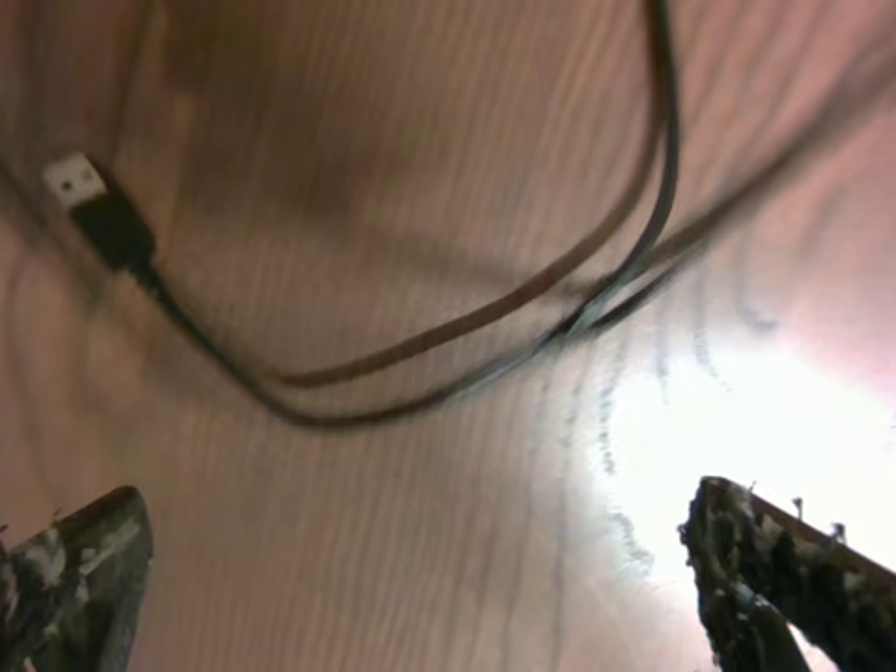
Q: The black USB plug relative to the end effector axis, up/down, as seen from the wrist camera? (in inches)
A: In the tool frame, the up-or-down offset from the tool line to the black USB plug is 1 inch up.
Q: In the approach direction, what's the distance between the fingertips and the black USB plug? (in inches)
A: Counting only the direction the gripper points, the black USB plug is ahead of the jaw tips by 4 inches.
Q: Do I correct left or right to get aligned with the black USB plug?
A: To line up with the black USB plug, the gripper must shift left.
